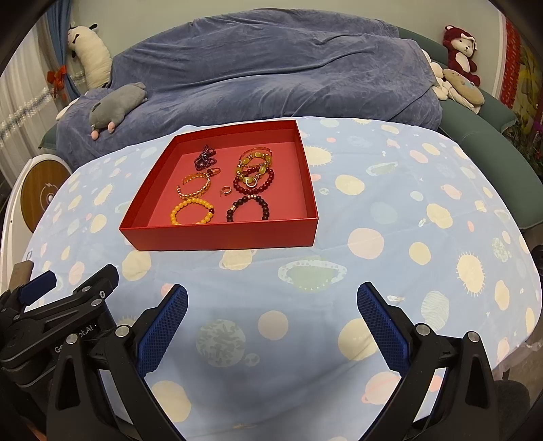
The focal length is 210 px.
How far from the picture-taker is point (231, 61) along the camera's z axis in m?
0.929

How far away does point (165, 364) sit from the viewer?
0.165 m

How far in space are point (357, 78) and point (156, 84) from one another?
1244mm

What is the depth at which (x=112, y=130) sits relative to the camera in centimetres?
77.0

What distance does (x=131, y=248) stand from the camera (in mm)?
259

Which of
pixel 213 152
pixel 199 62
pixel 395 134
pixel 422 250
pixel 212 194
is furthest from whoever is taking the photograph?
pixel 199 62

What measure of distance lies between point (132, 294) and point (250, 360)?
168mm

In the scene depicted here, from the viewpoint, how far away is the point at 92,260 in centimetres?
24.8

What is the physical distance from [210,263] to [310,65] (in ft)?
4.072

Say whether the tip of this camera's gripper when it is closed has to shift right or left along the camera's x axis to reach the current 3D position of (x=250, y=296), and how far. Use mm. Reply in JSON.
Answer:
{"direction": "left", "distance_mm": 24}

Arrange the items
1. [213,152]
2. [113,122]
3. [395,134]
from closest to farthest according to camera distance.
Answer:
[213,152] < [395,134] < [113,122]

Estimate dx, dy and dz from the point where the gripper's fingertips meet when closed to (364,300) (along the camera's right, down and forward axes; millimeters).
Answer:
(47, 1, -31)

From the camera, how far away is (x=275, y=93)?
77.6 centimetres

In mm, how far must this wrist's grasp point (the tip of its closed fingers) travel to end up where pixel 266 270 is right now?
100

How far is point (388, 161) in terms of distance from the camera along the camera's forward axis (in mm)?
338

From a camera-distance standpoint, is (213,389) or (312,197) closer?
(213,389)

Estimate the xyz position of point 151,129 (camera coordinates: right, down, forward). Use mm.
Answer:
(-570, -467, 795)

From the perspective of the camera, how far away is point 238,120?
81.6 centimetres

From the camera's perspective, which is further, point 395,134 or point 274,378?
point 395,134

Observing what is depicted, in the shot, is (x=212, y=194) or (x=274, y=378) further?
(x=212, y=194)

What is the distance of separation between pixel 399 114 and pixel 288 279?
1031mm

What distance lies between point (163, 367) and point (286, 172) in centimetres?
31.7

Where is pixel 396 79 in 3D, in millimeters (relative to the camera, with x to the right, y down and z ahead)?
(683, -821, 791)

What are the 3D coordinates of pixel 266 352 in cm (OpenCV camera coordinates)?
(-0.5, 11.7, 17.4)

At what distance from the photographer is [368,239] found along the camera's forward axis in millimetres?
241

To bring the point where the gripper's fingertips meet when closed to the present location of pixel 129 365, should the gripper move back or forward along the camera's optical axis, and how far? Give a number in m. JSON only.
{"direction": "back", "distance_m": 0.087}

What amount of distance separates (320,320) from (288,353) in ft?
0.148
